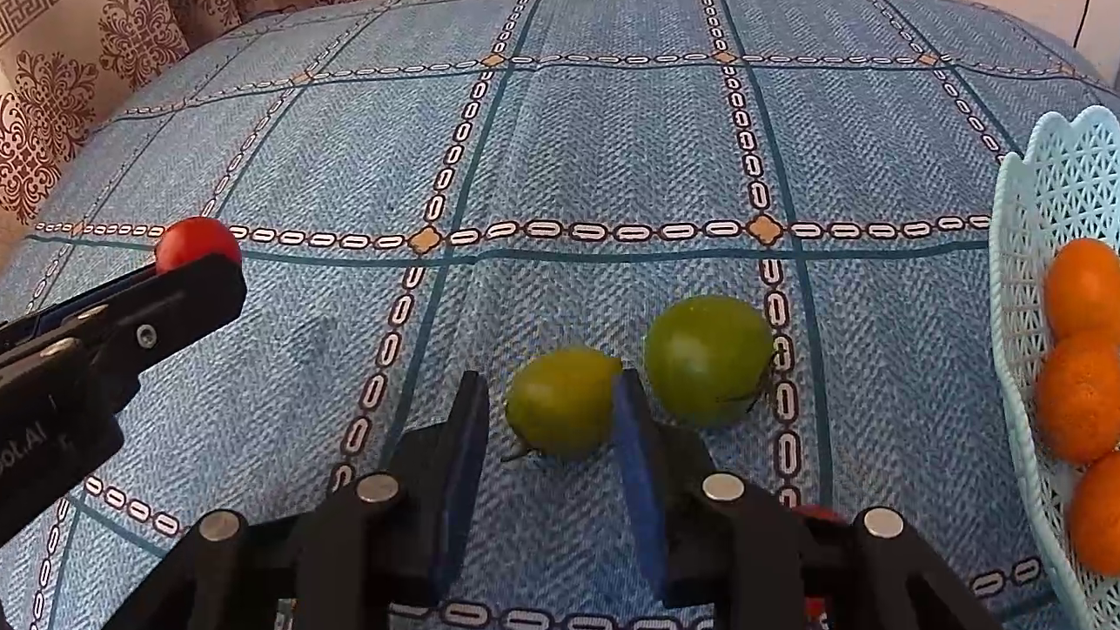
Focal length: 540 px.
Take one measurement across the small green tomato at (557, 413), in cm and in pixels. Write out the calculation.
Real size ≈ 2.6 cm
Edges: (551, 456), (568, 347)
Size in the image = sqrt((568 - 551)^2 + (456 - 347)^2) = 110 px
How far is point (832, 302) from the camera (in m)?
0.157
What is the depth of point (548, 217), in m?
0.196
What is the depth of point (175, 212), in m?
0.234
